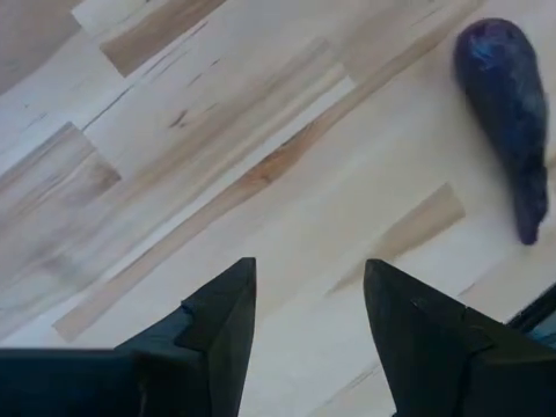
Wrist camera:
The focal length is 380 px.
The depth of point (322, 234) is 26 cm.
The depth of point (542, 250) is 29 cm.
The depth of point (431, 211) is 27 cm.
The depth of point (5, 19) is 21 cm.
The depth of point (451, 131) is 26 cm.
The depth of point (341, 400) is 29 cm.
